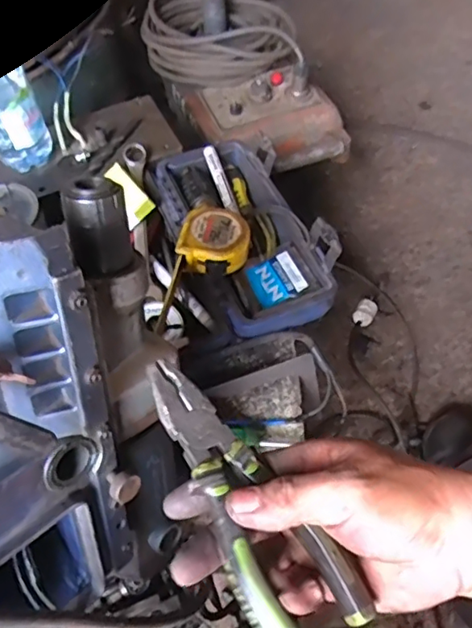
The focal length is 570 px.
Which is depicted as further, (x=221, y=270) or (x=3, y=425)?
(x=221, y=270)

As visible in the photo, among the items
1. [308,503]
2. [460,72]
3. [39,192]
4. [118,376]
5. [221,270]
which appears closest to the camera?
[308,503]

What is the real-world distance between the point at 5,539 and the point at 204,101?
692 millimetres

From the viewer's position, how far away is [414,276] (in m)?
1.034

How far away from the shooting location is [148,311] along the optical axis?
0.595 m

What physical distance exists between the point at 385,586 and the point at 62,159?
60.5 centimetres

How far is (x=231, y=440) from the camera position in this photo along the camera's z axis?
0.318 metres

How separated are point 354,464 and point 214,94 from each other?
2.296 feet

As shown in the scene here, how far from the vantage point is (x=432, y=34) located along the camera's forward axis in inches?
54.57

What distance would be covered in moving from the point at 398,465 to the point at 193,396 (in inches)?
4.63

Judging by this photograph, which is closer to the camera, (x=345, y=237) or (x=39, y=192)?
(x=39, y=192)

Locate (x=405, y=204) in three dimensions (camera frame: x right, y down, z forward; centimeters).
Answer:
(33.1, -21.4, 110.3)

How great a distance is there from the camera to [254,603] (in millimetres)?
274

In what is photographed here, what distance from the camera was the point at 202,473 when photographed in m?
0.301

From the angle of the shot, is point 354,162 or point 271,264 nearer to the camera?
point 271,264

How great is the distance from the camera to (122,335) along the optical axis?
1.249 feet

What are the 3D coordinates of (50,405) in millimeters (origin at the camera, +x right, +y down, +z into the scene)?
(-106, 52, 328)

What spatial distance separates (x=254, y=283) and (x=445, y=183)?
2.287 feet

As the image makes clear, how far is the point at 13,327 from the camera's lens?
0.963 feet

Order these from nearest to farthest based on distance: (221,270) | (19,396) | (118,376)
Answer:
(19,396) → (118,376) → (221,270)

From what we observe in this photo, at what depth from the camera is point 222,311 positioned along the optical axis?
1.899 ft

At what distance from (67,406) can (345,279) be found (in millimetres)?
766

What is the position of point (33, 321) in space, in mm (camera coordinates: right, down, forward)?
(-106, 4, 299)
